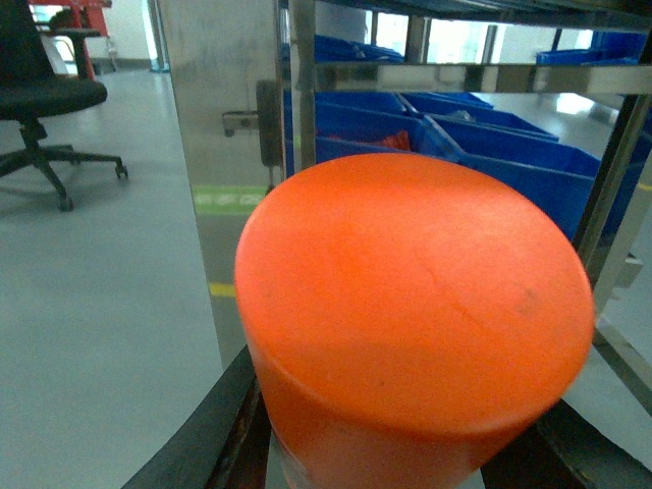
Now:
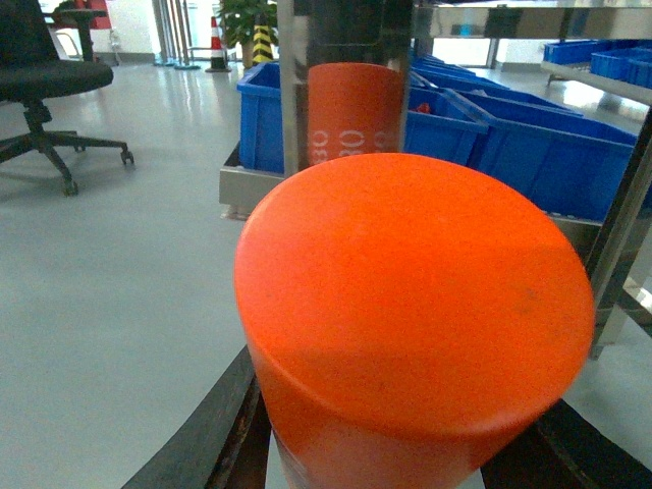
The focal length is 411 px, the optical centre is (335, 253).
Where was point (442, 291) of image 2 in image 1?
moved
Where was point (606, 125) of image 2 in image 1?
[578, 150]
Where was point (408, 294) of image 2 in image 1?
moved
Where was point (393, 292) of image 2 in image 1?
moved
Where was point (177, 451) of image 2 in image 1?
on the gripper
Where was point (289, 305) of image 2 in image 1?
moved
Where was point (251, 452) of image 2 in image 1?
on the gripper
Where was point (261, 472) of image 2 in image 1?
on the gripper
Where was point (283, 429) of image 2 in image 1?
on the gripper
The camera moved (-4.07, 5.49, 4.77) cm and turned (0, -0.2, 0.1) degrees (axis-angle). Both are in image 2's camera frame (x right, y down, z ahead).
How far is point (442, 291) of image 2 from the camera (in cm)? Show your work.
Same point in image 1: it moved, so can't triangulate
Depth ≈ 6.3 cm
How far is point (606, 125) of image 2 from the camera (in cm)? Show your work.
Same point in image 1: (578, 150)
Lens distortion: small
Without the rotation = (578, 150) rotated by (0, 0.2, -0.1) degrees = (580, 149)
Shift in x = 580 - 606 = -26 px
Pixels from centre = 580 - 335 = 245 px
Depth = (focal length * move right - pixels from centre * move ahead) / shift = (411 * (-4.07) - 245 * 4.77) / (-26) = (-1672.77 - 1168.65) / (-26) = -2841.42 / (-26) = 109.3 cm
